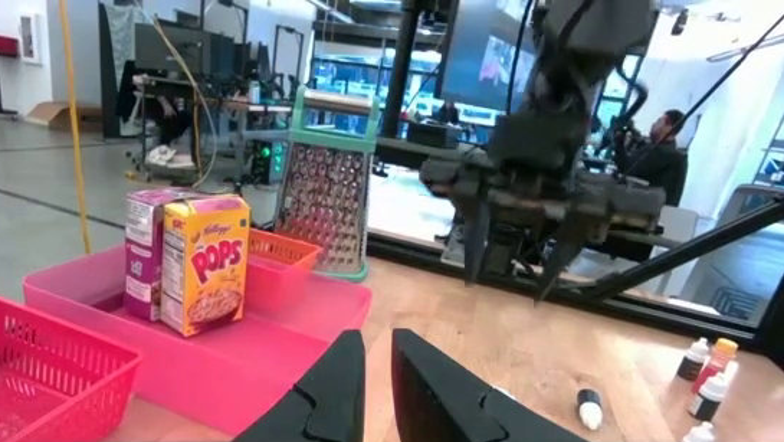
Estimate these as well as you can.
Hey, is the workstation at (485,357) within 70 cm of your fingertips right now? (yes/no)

yes

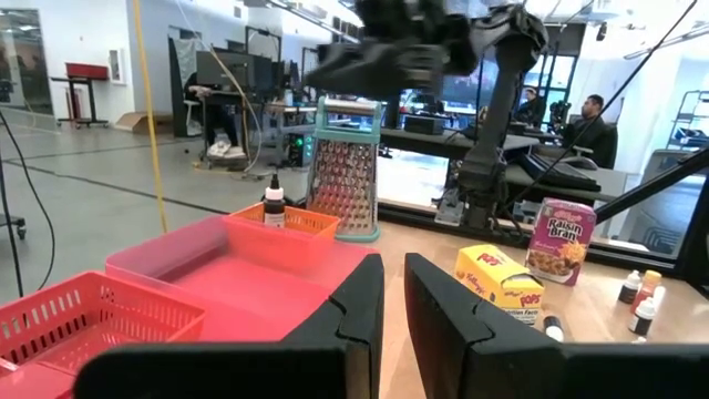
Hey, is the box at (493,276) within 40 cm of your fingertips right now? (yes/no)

yes

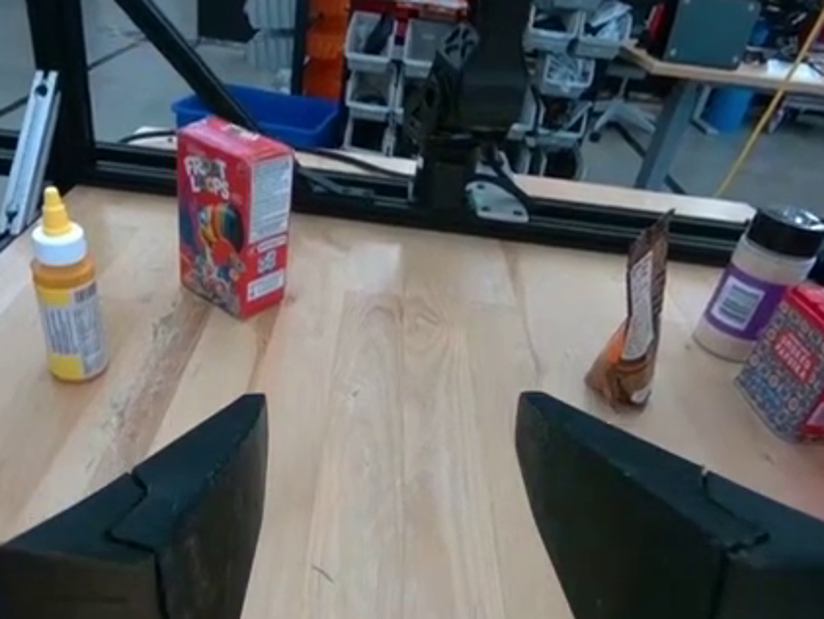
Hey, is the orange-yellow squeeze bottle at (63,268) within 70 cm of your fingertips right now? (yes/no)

yes

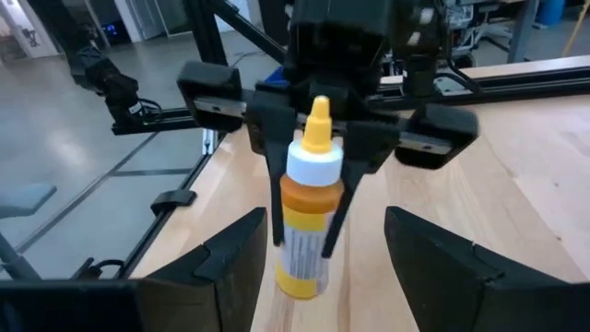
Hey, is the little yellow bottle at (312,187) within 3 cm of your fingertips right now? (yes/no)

no

